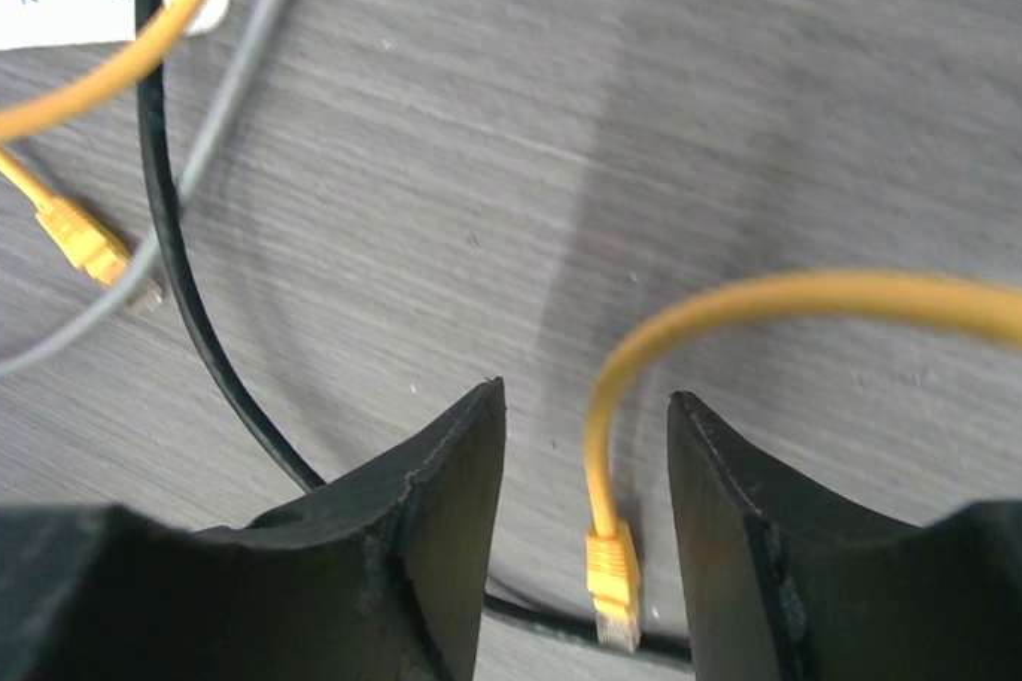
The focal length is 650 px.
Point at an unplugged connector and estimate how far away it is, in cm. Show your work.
Pixel: (94, 251)
Endpoints: (40, 204), (120, 273)
Size in pixels = sqrt((120 - 40)^2 + (273 - 204)^2) = 106 px
Actual size ≈ 3.3 cm
Distance from the camera = focal length * actual size / size in pixels = 650 * 3.3 / 106 = 20.2 cm
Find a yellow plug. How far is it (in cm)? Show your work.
Pixel: (613, 553)
Endpoints: (589, 587), (639, 585)
Size in pixels = sqrt((639 - 589)^2 + (587 - 585)^2) = 50 px
Actual size ≈ 1.5 cm
Distance from the camera = focal length * actual size / size in pixels = 650 * 1.5 / 50 = 19.5 cm
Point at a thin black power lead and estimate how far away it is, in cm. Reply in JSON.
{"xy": [550, 625], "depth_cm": 20.2}
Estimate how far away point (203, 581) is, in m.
0.042
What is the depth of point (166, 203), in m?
0.177
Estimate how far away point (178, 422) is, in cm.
23.0
